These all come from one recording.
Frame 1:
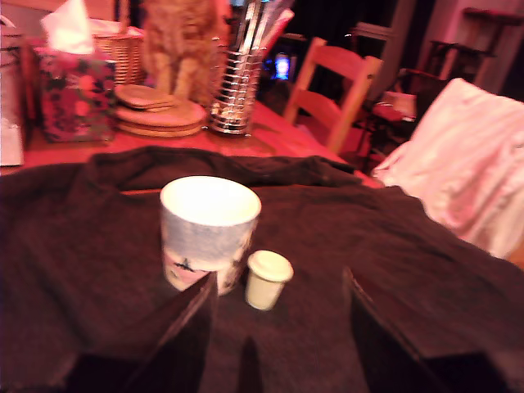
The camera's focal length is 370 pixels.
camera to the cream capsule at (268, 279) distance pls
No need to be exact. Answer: 30 cm
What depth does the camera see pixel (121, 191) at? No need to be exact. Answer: 44 cm
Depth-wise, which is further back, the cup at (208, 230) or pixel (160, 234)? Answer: pixel (160, 234)
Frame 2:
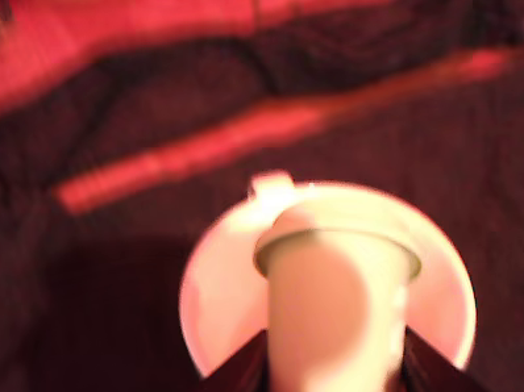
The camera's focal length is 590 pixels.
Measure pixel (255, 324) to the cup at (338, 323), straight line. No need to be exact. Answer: 9 cm
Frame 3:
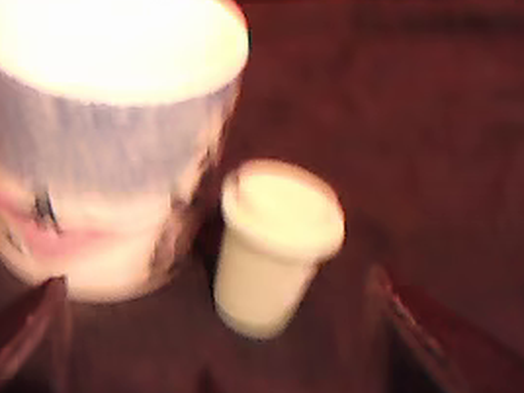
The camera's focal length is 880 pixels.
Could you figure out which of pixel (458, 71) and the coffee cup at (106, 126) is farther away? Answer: pixel (458, 71)
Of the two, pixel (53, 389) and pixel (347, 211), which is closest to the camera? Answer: pixel (53, 389)
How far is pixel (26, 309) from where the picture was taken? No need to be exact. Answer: 12 cm
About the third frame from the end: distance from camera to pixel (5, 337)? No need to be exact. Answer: 25 cm
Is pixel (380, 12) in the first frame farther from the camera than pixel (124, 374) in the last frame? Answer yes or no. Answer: yes
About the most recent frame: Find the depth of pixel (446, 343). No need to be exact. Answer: 11 cm
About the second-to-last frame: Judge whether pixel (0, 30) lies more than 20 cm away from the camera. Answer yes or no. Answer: yes
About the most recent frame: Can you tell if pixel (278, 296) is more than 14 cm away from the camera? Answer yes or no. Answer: yes
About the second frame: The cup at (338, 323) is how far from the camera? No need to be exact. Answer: 10 cm
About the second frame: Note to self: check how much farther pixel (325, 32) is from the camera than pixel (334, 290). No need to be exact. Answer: 26 cm
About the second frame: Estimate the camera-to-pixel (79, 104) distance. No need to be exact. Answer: 31 cm
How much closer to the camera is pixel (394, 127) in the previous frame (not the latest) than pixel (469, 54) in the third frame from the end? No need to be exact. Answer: 225 cm
